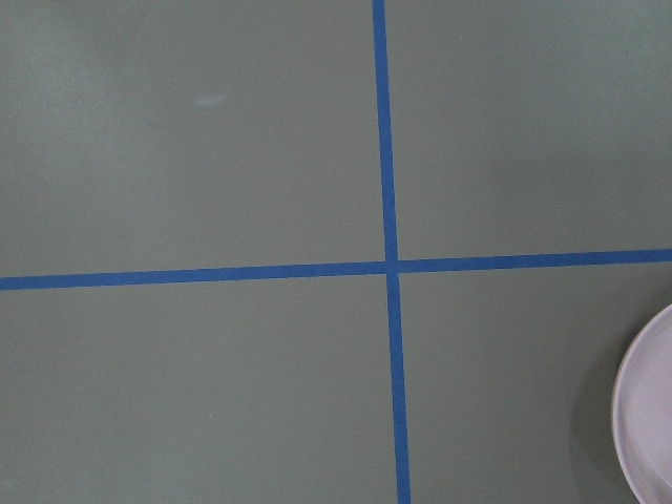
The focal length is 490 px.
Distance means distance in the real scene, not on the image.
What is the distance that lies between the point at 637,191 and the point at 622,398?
0.532ft

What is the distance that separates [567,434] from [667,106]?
27.4cm

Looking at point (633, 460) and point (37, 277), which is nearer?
point (633, 460)

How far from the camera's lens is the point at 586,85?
1.295ft

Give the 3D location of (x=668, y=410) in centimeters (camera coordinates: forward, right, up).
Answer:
(37.0, 25.3, -11.9)

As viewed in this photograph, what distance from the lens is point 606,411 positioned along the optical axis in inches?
14.78

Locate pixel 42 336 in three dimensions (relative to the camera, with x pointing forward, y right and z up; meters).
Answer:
(0.385, -0.233, -0.065)

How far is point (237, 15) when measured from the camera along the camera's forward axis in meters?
0.40

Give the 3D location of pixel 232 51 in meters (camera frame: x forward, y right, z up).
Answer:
(0.401, -0.085, 0.167)

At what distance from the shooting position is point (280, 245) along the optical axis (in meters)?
0.39

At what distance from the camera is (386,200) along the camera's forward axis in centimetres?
39.0

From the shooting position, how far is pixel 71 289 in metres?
0.39

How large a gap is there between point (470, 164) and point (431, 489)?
256 millimetres

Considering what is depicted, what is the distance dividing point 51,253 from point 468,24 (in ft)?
1.27

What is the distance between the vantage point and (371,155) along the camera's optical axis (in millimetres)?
393

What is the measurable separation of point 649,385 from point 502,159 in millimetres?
207

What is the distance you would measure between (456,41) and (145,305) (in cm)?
32.9

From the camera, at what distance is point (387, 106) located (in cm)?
39.6

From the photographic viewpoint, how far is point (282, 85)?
39.8 cm
